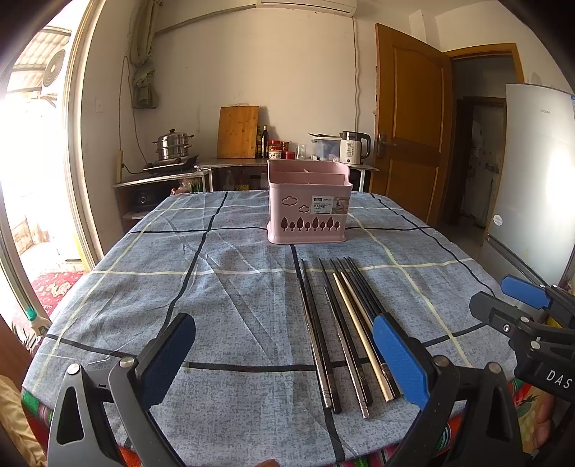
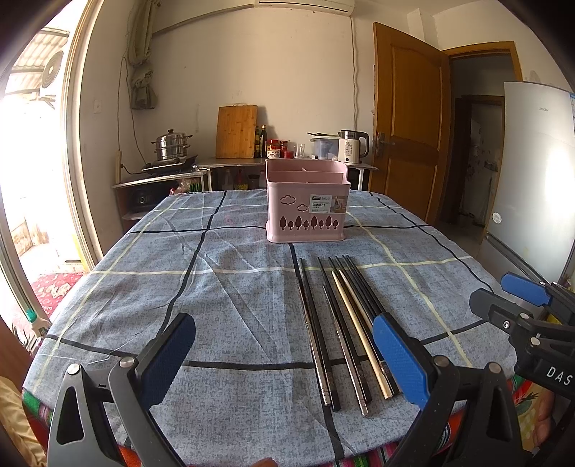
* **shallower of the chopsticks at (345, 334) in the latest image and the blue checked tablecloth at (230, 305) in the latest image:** The chopsticks
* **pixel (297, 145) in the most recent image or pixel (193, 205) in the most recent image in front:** Pixel (193, 205) in the most recent image
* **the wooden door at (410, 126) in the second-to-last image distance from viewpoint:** 1.28 metres
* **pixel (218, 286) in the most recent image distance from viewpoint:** 0.28 metres
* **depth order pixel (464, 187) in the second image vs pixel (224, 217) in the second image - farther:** Pixel (464, 187) in the second image
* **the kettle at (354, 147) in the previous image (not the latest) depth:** 1.27 metres
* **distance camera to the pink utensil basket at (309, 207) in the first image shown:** 0.38 metres
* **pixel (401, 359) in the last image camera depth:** 0.07 metres
